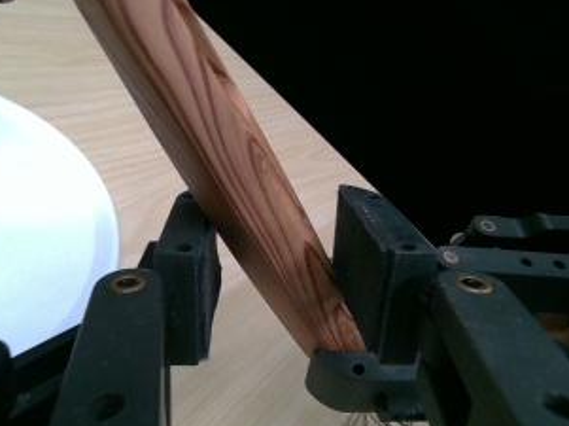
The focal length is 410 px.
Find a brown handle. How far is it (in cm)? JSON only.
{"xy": [146, 27], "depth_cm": 6.9}
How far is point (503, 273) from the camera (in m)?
0.125
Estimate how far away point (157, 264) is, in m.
0.077
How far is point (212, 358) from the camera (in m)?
0.224
